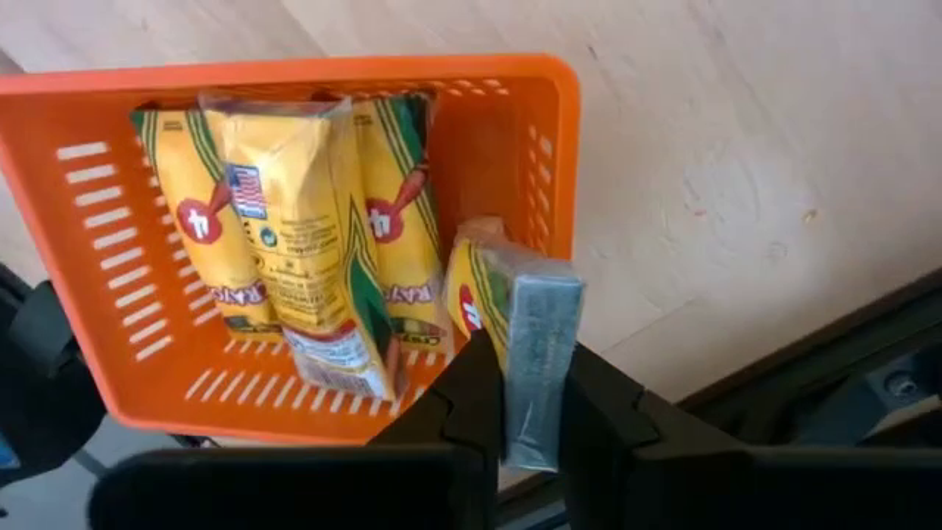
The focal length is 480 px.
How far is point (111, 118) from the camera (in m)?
0.153
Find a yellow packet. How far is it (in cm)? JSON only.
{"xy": [171, 130], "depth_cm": 13.6}
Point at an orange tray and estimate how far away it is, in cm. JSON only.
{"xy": [187, 382], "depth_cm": 17.8}
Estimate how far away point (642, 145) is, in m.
0.159
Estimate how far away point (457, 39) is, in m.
0.154
